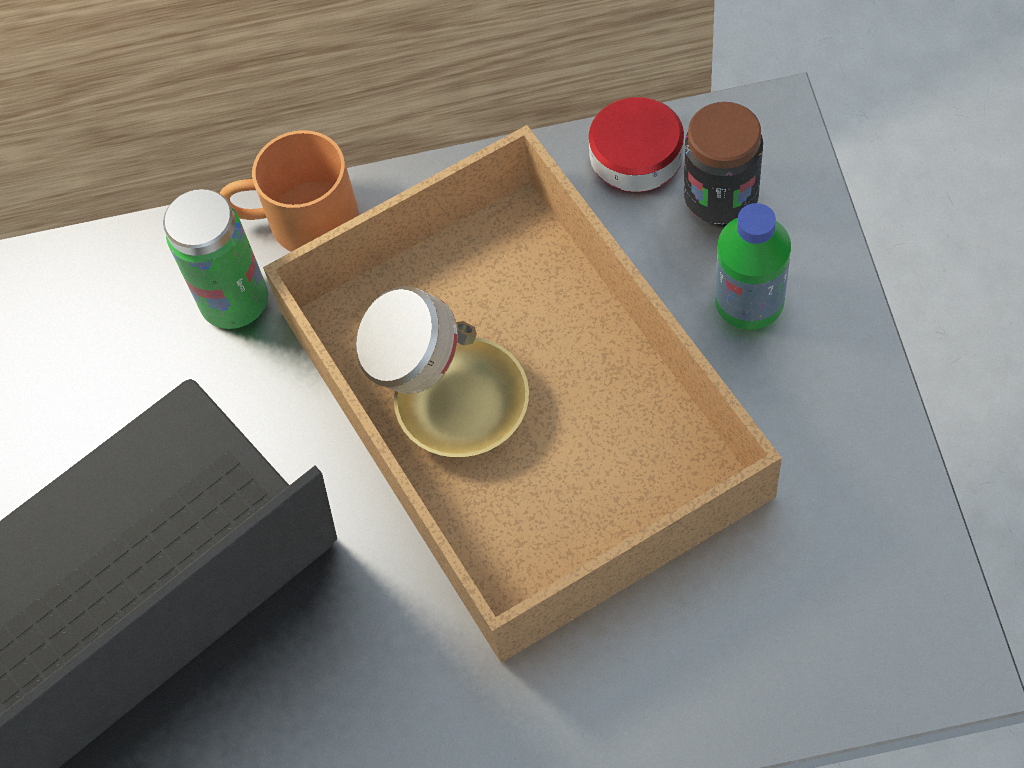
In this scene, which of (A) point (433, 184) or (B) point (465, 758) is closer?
(B) point (465, 758)

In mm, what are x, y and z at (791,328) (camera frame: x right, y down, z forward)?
(238, -47, 1429)

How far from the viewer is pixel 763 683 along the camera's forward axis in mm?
1288

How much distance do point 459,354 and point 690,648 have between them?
31.8 centimetres

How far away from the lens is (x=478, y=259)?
148.3cm

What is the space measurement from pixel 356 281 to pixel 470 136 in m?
0.69

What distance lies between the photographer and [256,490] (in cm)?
138.4

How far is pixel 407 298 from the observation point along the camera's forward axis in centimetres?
137.2

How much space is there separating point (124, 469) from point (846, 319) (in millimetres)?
622

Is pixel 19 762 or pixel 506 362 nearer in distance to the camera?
pixel 19 762

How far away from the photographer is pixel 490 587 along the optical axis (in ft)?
4.39

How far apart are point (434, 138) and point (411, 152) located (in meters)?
0.04

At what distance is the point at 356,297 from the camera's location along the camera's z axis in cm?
147.5

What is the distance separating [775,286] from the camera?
4.523 feet

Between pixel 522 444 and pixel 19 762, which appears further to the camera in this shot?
pixel 522 444

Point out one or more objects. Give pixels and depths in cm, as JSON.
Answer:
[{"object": "bottle", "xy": [752, 268], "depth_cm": 135.1}, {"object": "bowl", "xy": [467, 403], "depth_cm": 141.3}]

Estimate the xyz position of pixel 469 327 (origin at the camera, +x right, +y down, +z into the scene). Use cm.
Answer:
(-3.6, -4.7, 141.1)

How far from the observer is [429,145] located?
6.979 feet
